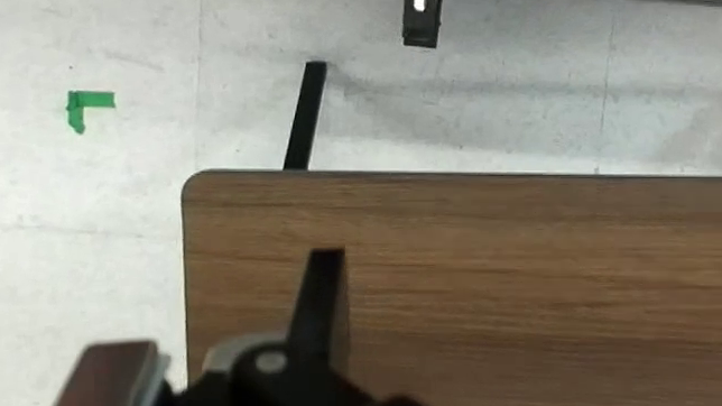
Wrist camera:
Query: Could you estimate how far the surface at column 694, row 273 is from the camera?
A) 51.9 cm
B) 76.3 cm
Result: A) 51.9 cm
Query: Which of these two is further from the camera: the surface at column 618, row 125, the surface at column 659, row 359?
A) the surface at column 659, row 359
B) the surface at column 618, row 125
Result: B) the surface at column 618, row 125
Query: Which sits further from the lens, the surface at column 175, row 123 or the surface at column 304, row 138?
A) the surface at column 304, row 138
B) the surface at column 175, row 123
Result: B) the surface at column 175, row 123
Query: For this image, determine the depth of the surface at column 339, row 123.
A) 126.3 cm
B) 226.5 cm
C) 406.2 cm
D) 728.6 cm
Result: A) 126.3 cm
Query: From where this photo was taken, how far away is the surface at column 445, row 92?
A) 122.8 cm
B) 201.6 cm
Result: A) 122.8 cm
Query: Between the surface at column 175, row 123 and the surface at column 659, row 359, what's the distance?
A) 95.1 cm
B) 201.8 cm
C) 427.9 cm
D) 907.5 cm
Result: A) 95.1 cm
